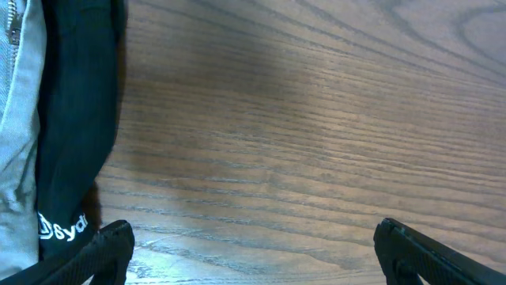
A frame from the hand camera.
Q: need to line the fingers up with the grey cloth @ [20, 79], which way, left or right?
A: Left, no doubt.
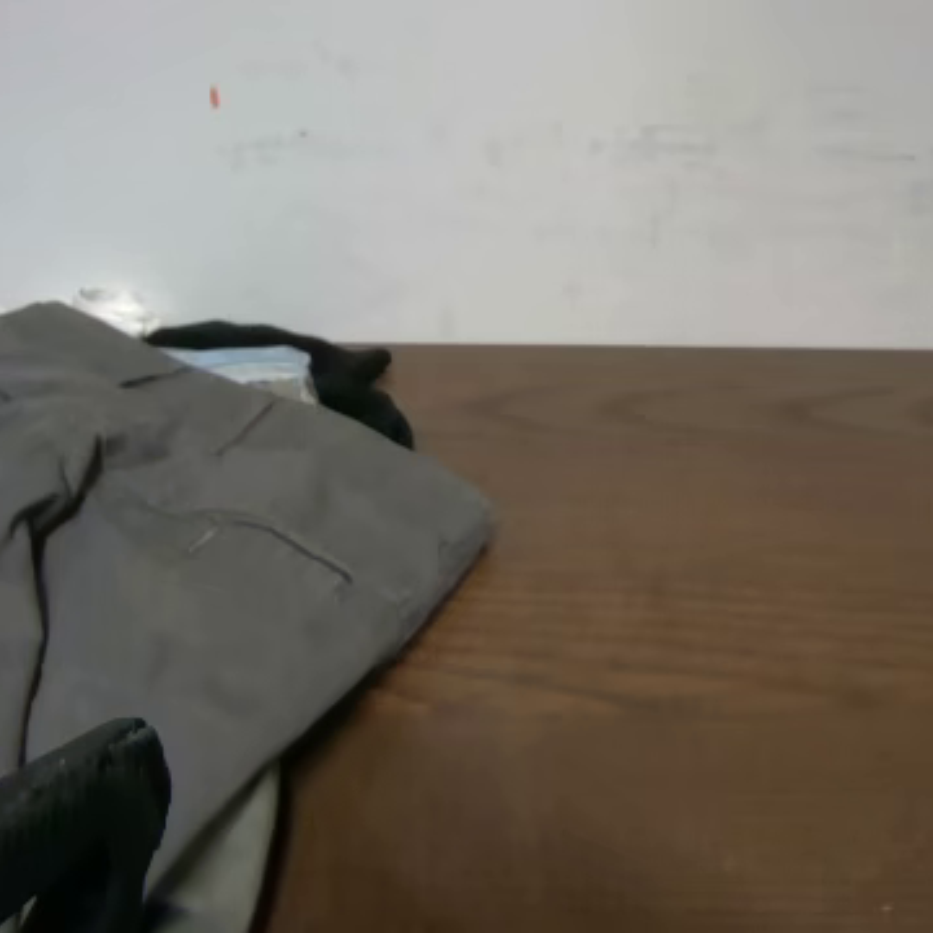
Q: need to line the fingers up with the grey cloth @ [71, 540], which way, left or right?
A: Left, no doubt.
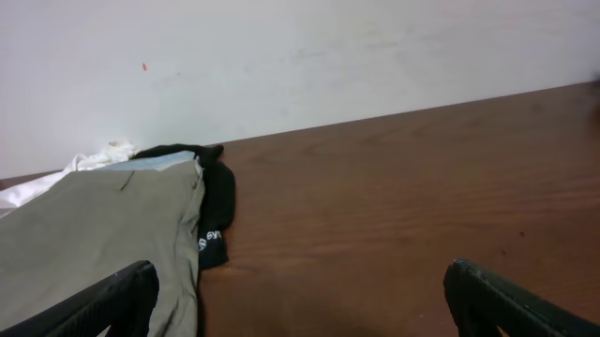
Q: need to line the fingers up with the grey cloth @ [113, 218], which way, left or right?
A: Left, no doubt.
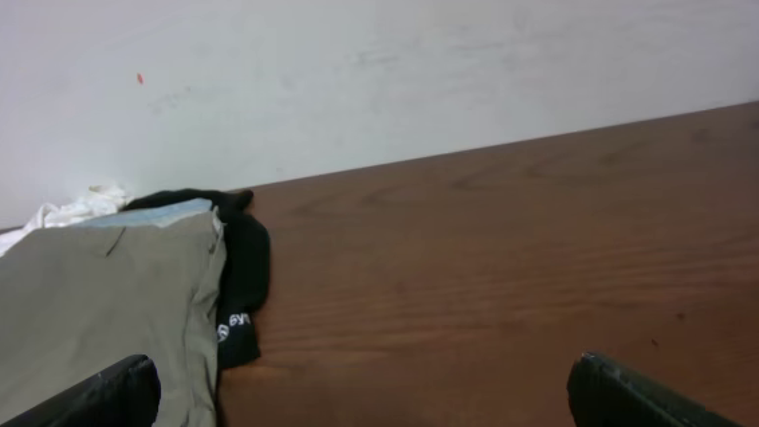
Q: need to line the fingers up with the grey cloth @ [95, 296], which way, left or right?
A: Left, no doubt.
